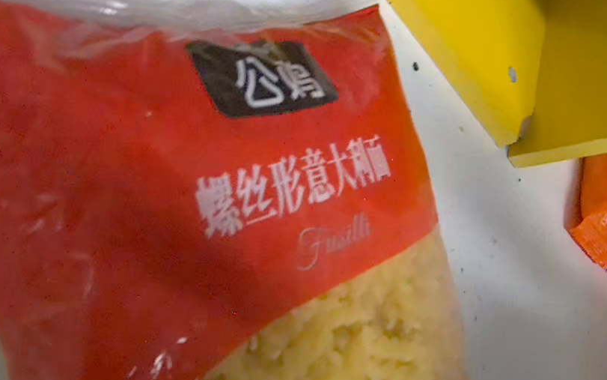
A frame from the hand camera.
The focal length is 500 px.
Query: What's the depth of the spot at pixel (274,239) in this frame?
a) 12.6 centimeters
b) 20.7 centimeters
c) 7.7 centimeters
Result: a)
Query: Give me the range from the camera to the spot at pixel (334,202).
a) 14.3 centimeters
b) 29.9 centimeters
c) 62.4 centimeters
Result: a)
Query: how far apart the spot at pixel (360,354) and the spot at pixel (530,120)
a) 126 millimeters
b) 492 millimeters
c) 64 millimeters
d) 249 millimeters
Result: d)
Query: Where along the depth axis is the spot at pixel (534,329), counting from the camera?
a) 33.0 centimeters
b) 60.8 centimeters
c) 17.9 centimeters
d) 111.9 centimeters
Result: a)
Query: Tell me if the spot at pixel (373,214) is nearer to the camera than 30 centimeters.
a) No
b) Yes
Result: b)
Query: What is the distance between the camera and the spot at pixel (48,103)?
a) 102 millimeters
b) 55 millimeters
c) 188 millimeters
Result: a)
